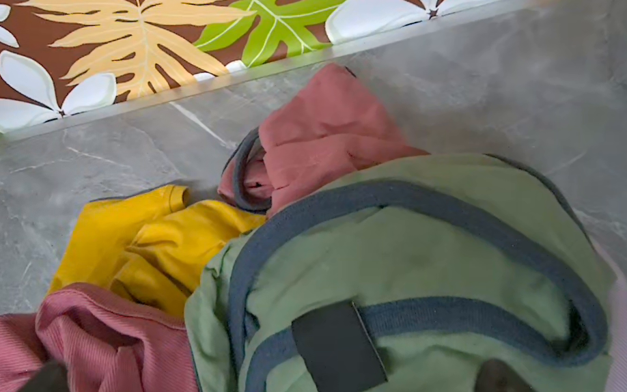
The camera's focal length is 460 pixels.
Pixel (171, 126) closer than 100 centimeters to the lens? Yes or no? Yes
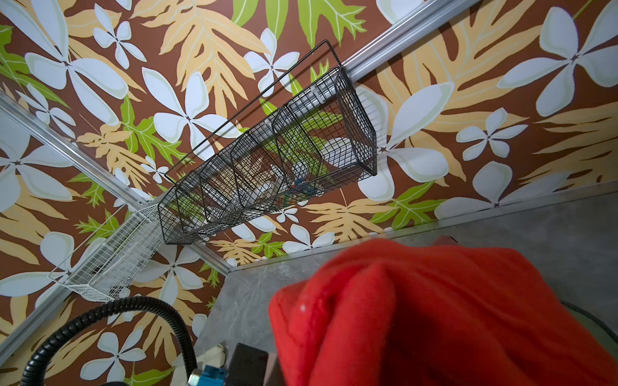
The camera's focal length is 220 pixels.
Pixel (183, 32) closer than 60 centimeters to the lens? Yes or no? Yes
